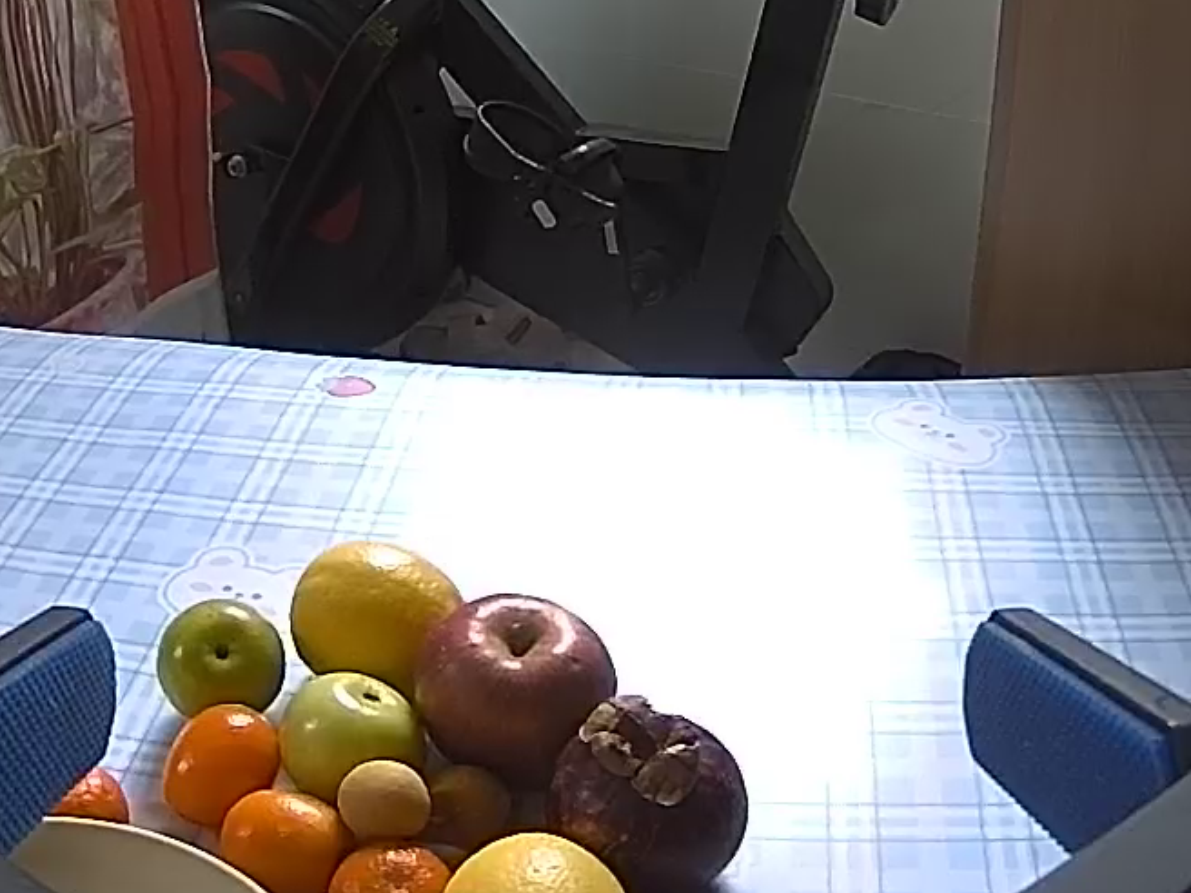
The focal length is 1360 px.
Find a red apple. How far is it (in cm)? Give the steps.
Position in the image: (516, 683)
Edge pixels: (445, 758), (566, 608)
Apparent size = sqrt((566 - 445)**2 + (758 - 608)**2) = 193 px
Physical size ~ 6.2 cm
Depth = focal length * physical size / apparent size = 1360 * 6.2 / 193 = 43.7 cm
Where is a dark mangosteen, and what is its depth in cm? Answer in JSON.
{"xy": [654, 792], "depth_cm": 36.1}
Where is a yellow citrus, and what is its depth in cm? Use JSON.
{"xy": [369, 610], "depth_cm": 44.8}
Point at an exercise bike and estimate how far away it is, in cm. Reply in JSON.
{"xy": [492, 48], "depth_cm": 128.4}
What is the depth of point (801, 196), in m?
1.479
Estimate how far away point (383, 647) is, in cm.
44.5
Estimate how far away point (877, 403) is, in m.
0.640
